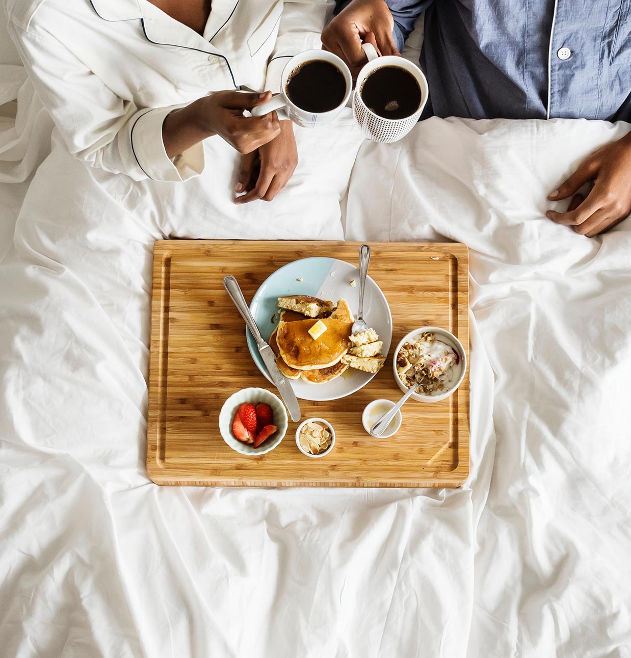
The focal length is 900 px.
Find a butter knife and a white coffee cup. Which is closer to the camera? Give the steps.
Butter knife: at (263, 348), depth ≈ 120.5 cm
White coffee cup: at (372, 119), depth ≈ 104.5 cm
Compare the depths: 104.5 < 120.5
Closer: white coffee cup
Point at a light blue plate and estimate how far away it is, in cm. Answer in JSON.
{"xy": [323, 289], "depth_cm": 125.2}
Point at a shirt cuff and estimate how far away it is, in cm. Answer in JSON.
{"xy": [157, 152], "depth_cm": 116.6}
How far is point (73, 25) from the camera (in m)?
1.105
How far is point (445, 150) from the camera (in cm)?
130.5
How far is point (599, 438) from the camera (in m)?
1.203
